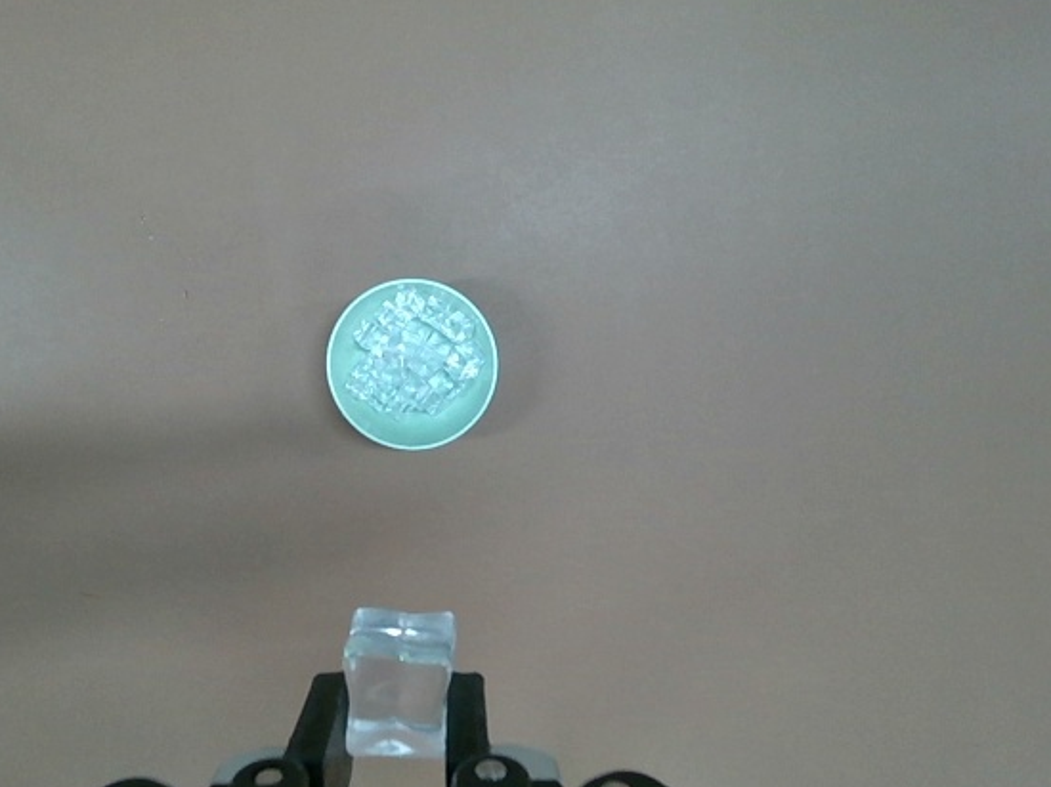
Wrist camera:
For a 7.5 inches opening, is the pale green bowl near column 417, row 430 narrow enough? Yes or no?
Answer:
Yes.
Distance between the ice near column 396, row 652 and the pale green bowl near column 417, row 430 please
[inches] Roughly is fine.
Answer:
Approximately 18 inches.
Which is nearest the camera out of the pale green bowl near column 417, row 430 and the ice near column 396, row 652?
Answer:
The ice.
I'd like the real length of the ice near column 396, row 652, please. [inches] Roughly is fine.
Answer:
Approximately 1 inch.
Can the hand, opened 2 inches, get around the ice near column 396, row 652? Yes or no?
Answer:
Yes.
